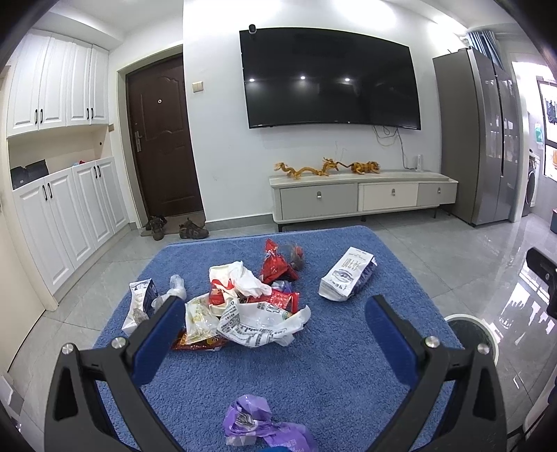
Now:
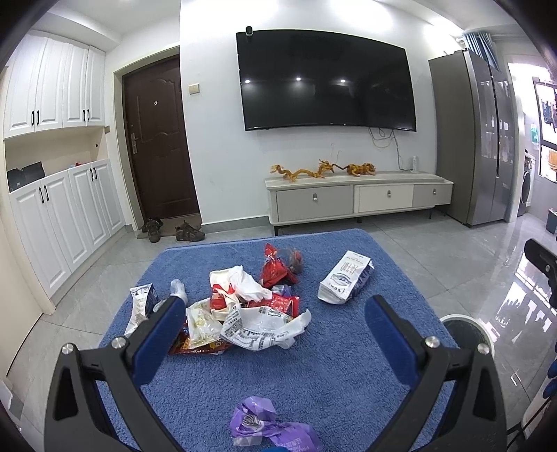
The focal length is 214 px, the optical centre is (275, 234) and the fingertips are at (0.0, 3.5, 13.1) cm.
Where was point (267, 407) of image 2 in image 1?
[262, 406]
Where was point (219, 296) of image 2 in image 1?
[218, 292]
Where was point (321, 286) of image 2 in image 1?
[322, 282]
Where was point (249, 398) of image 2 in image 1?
[244, 397]
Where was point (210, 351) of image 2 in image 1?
[206, 347]
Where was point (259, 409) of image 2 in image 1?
[253, 408]
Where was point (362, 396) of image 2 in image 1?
[362, 396]
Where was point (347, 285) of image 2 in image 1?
[349, 282]
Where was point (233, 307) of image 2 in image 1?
[231, 302]
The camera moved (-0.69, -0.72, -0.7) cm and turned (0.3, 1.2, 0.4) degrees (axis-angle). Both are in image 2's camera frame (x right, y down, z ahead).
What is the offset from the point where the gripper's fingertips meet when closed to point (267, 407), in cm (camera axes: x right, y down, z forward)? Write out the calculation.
In image 1: (262, 406)
Lens distortion: too large to triangulate
Estimated depth ≈ 15.6 cm
Right of the camera ≈ -0.8 cm
Down from the camera ≈ 16.7 cm
Offset = (right, down, depth) - fingertips = (-0.8, 16.7, 15.6) - (0.0, 3.5, 13.1) = (-0.8, 13.2, 2.5) cm
Between the fingers? no
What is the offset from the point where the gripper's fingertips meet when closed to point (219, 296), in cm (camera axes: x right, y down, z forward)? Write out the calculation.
In image 1: (218, 292)
Lens distortion: small
Corrected for the turn = (218, 292) rotated by (-0.3, -1.2, -0.4) degrees = (214, 294)
Disparity in x = 214 - 219 = -5 px, too small to triangulate
Estimated depth ≈ 32.3 cm
Right of the camera ≈ -9.0 cm
Down from the camera ≈ 10.0 cm
Offset = (right, down, depth) - fingertips = (-9.0, 10.0, 32.3) - (0.0, 3.5, 13.1) = (-9.0, 6.5, 19.2) cm
Between the fingers? no
